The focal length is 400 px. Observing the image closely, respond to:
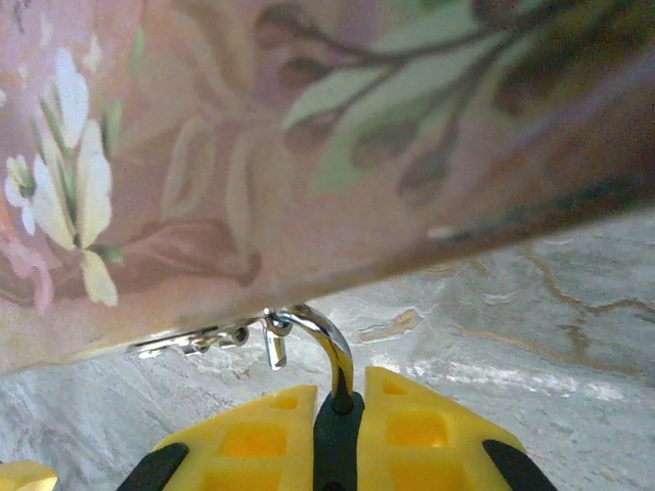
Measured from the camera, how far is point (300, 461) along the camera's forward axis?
58mm

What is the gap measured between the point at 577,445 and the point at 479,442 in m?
0.06

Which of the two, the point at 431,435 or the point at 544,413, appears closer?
the point at 431,435

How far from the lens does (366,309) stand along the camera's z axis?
0.13 m

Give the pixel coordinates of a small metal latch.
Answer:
(275, 350)

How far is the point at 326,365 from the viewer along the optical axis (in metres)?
0.15

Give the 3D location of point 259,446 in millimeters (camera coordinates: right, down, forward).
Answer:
(-13, 37, 73)

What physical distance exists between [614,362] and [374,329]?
66 mm

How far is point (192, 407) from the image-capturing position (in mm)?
206

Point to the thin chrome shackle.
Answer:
(330, 353)

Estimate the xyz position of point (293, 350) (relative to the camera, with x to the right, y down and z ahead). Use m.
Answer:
(-0.014, 0.041, 0.157)

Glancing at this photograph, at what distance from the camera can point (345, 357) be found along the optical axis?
83mm

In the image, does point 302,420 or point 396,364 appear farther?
point 396,364

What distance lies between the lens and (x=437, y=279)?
0.384 feet

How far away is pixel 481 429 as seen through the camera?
67 millimetres

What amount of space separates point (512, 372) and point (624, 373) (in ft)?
0.08

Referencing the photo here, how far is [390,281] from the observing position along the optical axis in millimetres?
126

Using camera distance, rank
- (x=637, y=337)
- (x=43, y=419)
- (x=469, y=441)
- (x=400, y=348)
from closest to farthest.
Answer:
(x=469, y=441)
(x=637, y=337)
(x=400, y=348)
(x=43, y=419)

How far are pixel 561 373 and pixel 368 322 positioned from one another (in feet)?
0.19
